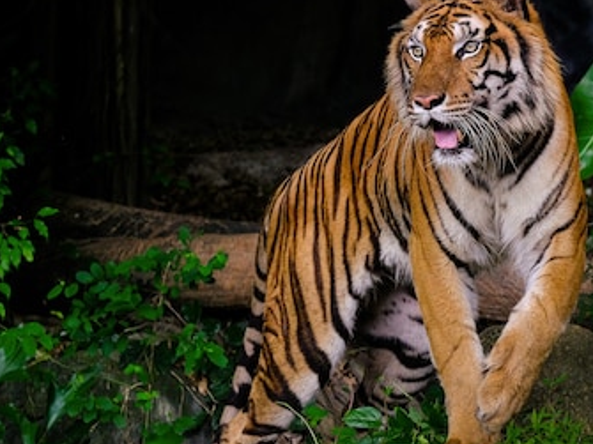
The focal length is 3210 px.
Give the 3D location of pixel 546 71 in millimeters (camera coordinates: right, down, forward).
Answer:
(726, -438, 9333)

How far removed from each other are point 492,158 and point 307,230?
1.68 metres

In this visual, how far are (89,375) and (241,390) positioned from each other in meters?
0.88

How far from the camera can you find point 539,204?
30.7 feet

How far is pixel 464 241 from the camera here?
31.3ft

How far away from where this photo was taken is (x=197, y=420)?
1211 centimetres

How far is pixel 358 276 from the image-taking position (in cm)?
1051

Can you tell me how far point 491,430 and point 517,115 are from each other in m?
0.93

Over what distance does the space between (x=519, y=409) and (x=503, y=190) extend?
64 centimetres

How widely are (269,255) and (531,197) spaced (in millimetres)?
2216

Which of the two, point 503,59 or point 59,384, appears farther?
point 59,384

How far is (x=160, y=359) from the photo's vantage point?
40.2ft

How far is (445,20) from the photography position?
30.3 ft

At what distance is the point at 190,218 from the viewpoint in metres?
14.1

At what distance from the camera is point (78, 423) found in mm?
12216

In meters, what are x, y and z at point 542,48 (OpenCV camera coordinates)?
(0.71, -0.50, 9.31)

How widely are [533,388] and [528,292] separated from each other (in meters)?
1.00

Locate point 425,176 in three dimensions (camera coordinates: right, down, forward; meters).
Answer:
(0.39, -0.14, 9.69)

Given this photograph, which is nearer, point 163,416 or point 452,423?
point 452,423

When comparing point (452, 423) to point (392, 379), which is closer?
point (452, 423)

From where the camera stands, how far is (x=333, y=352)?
10.6 metres
